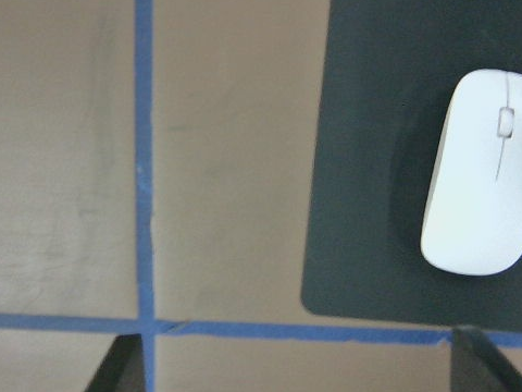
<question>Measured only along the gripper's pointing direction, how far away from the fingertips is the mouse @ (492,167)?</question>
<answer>10.6 centimetres.</answer>
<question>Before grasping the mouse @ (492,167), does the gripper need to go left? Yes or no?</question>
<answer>No.</answer>
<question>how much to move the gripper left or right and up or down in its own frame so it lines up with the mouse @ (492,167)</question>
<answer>Right 11.0 centimetres / up 4.5 centimetres.</answer>
